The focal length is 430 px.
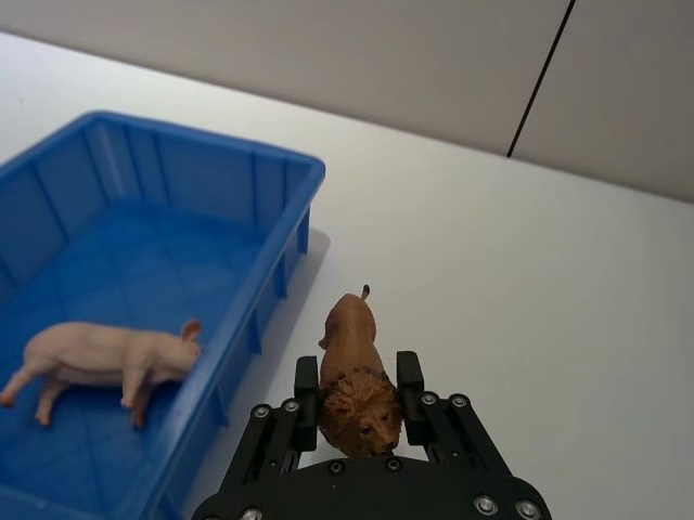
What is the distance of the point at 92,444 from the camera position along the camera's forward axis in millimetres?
207

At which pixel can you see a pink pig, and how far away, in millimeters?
[102,363], 208 millimeters

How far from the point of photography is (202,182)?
1.046 ft

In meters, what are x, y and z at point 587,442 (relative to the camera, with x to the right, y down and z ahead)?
(0.138, 0.104, 0.241)

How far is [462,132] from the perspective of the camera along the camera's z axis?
0.48 meters

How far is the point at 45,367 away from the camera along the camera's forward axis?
0.20 m

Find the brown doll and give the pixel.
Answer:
(350, 352)

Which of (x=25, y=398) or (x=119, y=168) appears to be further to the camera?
(x=119, y=168)

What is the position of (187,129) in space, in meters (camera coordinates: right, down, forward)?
(-0.112, -0.093, 0.301)

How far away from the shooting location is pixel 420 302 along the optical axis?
30.6cm

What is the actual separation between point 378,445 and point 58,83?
538 mm

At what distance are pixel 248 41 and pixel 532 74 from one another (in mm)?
309

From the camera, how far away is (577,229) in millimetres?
395

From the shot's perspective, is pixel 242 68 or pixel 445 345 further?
pixel 242 68

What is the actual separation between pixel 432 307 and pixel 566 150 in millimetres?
282

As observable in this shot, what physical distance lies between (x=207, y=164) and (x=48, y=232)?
11.4 centimetres

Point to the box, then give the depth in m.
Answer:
(216, 144), 0.294 m

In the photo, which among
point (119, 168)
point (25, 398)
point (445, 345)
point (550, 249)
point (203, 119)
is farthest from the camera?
point (203, 119)

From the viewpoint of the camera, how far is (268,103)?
50.1 centimetres

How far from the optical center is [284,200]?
1.029 ft
